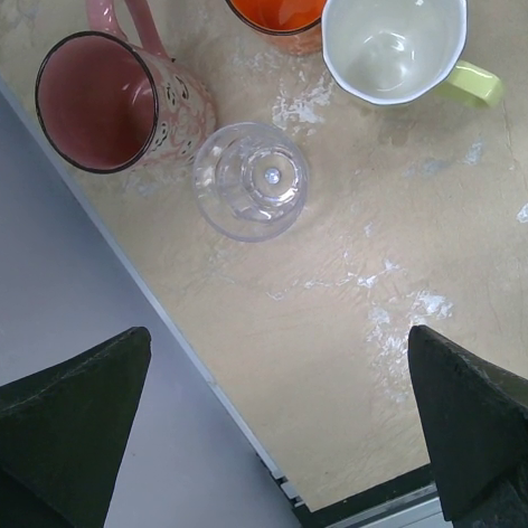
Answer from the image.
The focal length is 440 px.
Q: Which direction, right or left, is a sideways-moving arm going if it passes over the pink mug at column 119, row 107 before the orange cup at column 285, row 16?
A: right
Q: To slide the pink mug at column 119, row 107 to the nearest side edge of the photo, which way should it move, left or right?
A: left
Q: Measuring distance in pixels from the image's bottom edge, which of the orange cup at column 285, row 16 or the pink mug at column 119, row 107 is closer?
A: the pink mug
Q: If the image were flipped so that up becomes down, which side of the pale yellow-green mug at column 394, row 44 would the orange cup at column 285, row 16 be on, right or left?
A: left
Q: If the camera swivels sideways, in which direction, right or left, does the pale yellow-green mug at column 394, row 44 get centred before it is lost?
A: right
